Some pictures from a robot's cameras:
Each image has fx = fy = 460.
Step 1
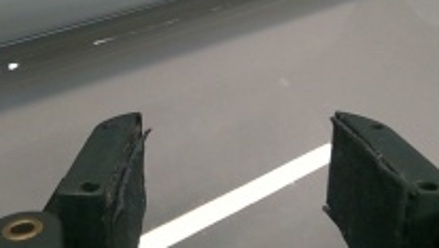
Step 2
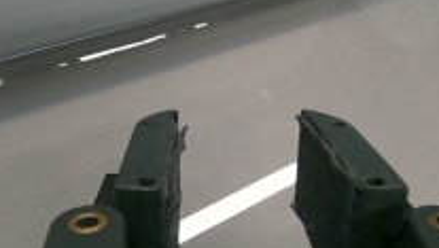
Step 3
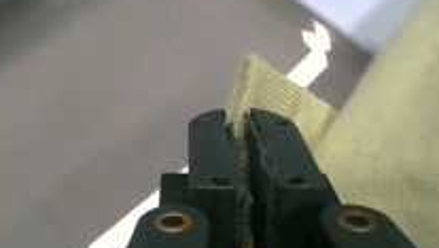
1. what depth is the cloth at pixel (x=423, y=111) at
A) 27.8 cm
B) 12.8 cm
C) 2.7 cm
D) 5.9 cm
B) 12.8 cm
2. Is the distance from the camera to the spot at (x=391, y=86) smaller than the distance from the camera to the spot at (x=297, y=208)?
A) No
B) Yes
A) No
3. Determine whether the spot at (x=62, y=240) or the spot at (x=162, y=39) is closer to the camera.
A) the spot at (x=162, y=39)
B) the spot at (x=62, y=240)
B) the spot at (x=62, y=240)
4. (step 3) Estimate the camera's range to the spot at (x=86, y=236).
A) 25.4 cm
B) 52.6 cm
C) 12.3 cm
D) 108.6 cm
C) 12.3 cm
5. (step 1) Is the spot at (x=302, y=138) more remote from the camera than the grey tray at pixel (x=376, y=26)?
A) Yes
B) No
B) No
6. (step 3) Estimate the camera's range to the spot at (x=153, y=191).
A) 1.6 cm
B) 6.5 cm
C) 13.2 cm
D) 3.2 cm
C) 13.2 cm
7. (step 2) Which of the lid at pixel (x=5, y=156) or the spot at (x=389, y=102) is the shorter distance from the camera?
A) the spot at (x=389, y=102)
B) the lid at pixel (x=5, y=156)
B) the lid at pixel (x=5, y=156)
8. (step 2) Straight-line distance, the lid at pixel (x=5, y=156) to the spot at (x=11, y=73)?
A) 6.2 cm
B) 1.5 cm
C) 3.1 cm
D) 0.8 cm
C) 3.1 cm
